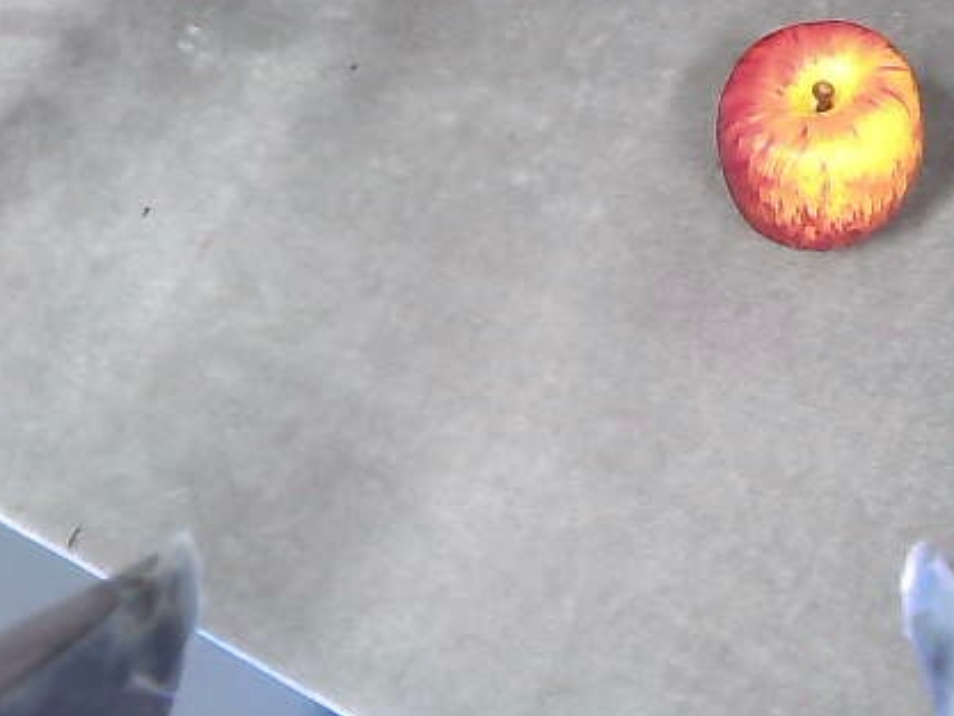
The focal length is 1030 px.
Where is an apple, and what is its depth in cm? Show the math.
Position in the image: (820, 126)
Edges: (819, 24), (819, 248)
Apparent size = 248 - 24 = 224 px
True size ~ 7.6 cm
Distance = focal length * true size / apparent size = 1030 * 7.6 / 224 = 34.9 cm
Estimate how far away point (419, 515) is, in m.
0.399
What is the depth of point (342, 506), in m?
0.411
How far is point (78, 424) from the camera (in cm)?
46.4
